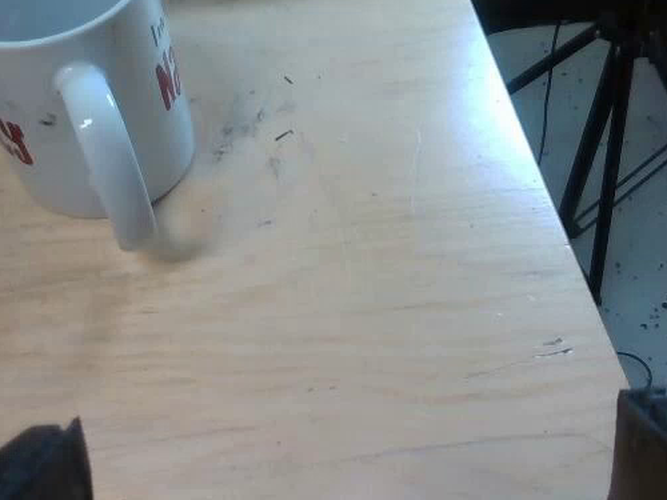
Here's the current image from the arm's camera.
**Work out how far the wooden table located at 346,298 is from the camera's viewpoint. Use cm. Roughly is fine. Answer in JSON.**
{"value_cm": 33}

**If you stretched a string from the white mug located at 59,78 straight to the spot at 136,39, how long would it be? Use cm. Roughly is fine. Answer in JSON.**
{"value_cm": 3}

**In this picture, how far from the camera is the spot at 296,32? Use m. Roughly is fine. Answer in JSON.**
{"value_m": 0.43}

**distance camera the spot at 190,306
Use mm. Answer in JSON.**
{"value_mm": 329}

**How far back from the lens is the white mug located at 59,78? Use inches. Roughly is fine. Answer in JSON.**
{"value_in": 11}

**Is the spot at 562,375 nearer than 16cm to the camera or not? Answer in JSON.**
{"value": false}

